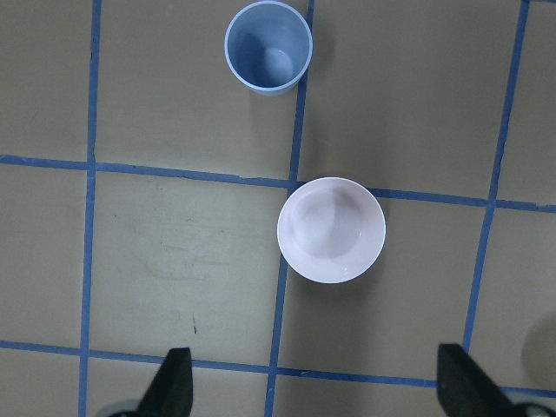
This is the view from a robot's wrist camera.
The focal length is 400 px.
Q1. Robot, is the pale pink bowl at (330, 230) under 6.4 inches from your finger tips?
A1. No.

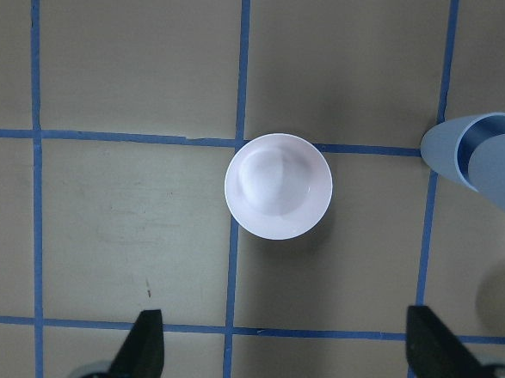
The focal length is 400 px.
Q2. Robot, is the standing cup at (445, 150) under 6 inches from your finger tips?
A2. No.

